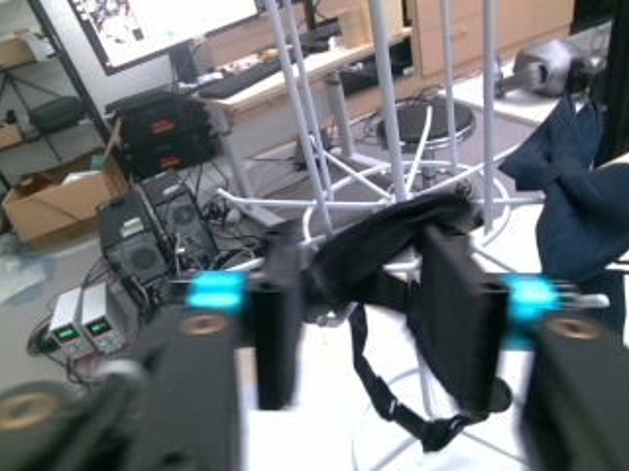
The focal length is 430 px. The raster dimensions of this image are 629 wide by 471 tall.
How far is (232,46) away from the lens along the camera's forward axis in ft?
7.268

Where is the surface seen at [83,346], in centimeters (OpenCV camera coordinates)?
(-77.5, 37.3, 143.3)

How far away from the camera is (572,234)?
14.1cm

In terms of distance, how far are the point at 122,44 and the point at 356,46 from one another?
77.3cm

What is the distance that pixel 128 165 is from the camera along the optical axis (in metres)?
2.532

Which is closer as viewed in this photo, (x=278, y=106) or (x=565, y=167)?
(x=565, y=167)

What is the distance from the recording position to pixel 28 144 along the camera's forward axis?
8.145 feet

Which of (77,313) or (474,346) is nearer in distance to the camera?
(474,346)

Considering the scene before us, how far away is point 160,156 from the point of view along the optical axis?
258.1 centimetres

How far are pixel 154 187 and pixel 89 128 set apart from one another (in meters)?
1.230

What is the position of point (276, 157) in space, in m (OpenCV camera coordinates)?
(-0.225, -0.458, 2.513)

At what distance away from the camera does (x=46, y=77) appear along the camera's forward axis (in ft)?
8.164

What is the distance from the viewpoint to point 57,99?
2.441 metres

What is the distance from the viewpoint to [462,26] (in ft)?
8.912

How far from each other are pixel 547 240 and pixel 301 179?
2.080 metres

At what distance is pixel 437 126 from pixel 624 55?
553 mm

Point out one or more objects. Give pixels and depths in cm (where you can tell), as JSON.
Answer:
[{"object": "black fabric band", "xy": [382, 244]}, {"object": "navy bow", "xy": [592, 197], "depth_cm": 13.9}]

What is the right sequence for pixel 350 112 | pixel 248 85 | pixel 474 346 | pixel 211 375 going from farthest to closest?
pixel 350 112 → pixel 248 85 → pixel 474 346 → pixel 211 375
